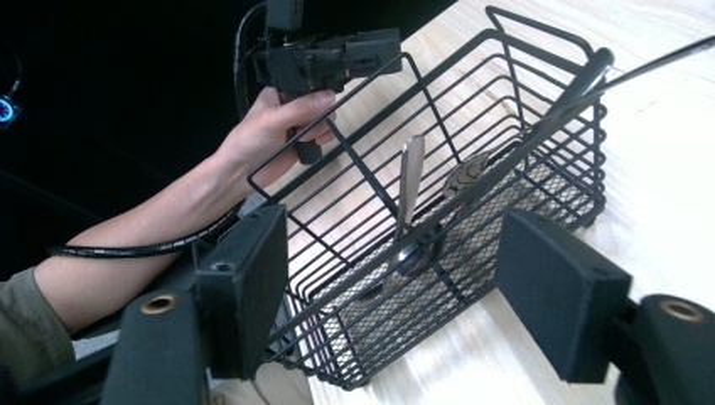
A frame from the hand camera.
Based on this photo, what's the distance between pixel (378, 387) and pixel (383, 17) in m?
~1.011 meters
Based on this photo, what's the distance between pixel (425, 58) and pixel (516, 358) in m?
~0.329 meters
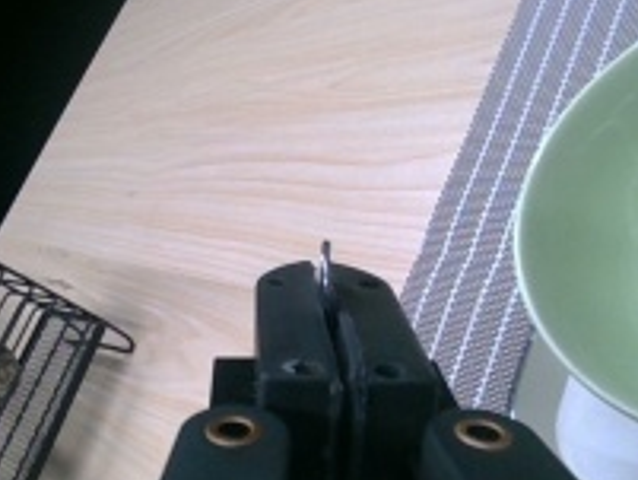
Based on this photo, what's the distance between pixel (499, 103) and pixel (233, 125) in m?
~0.197 meters
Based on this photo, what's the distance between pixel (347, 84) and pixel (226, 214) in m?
~0.103 meters
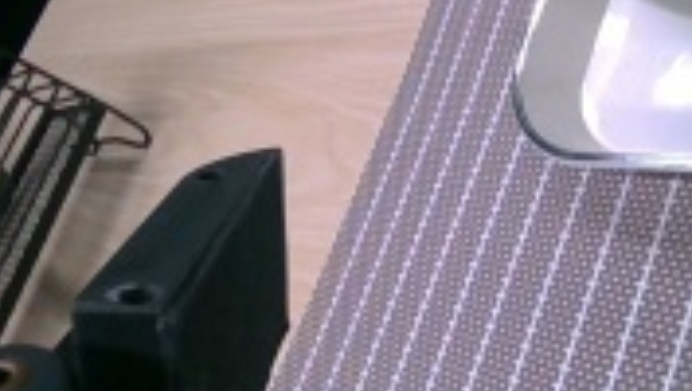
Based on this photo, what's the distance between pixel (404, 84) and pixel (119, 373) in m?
~0.212 meters
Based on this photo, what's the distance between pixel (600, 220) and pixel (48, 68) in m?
~0.506 meters
